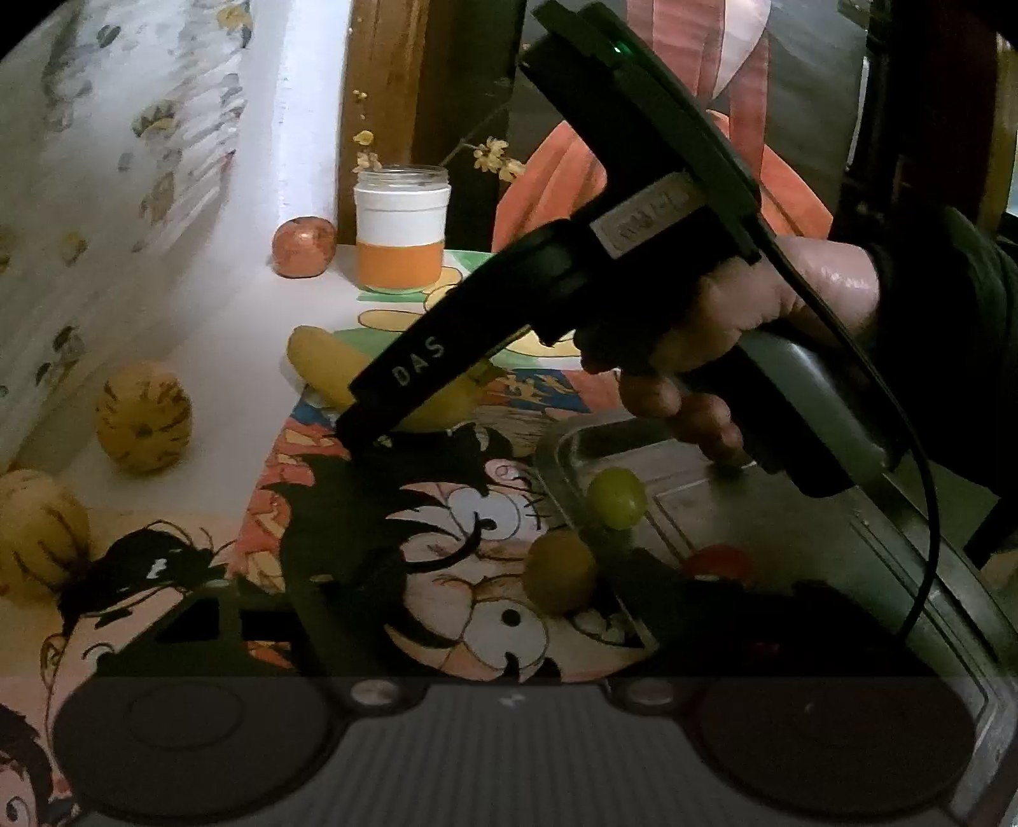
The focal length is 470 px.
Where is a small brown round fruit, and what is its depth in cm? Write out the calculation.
Position in the image: (560, 576)
Edge pixels: (546, 533), (571, 610)
Span in the image = √((571 - 546)² + (610 - 533)²) = 81 px
Actual span ≈ 2.9 cm
Distance from the camera = focal length × actual span / span in the image = 470 × 2.9 / 81 = 16.8 cm
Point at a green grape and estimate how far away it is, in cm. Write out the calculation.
Position in the image: (616, 495)
Edge pixels: (596, 475), (639, 519)
Span in the image = √((639 - 596)² + (519 - 475)²) = 62 px
Actual span ≈ 2.6 cm
Distance from the camera = focal length × actual span / span in the image = 470 × 2.6 / 62 = 19.7 cm
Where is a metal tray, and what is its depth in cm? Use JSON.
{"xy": [860, 541], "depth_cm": 19.7}
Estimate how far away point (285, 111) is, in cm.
35.6
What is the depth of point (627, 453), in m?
0.239
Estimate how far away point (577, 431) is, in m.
0.232
